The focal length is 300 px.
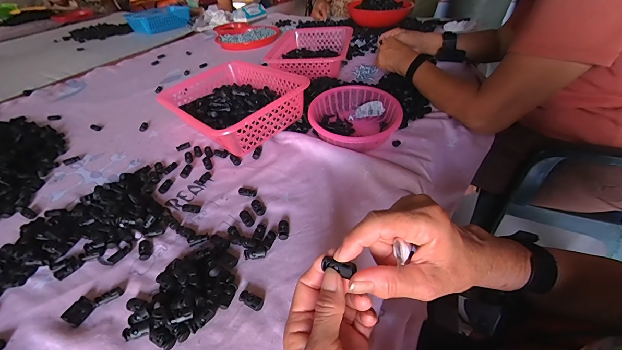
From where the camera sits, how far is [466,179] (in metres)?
0.564

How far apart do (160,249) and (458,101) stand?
1.856 feet

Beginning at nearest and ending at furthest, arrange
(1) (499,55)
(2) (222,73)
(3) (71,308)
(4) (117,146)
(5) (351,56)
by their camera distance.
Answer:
(3) (71,308), (4) (117,146), (2) (222,73), (1) (499,55), (5) (351,56)

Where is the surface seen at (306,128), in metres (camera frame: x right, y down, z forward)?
(-0.009, -0.092, 0.586)

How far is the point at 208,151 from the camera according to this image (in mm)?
559

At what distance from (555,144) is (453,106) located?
0.184 meters

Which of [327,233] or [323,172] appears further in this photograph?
[323,172]

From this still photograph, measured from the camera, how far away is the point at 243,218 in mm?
423

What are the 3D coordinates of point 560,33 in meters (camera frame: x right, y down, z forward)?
(0.368, -0.208, 0.435)

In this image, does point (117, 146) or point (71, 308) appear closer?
point (71, 308)

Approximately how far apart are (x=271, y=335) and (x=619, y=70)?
606 millimetres

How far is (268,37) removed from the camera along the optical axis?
1.051 metres

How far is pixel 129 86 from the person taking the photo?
0.855 metres

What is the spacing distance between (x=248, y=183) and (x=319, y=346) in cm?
32.7

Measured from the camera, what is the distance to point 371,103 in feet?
1.896

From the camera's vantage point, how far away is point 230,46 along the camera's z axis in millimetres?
1027

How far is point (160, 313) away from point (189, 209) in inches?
6.65

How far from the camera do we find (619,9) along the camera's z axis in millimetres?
413

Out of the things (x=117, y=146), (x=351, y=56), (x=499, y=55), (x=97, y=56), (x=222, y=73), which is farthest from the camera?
(x=97, y=56)

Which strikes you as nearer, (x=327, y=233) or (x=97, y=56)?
(x=327, y=233)

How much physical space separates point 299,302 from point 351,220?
0.186 meters

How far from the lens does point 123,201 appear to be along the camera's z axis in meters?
0.448

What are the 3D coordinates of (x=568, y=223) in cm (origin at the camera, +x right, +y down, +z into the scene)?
(52.5, 9.8, 60.2)
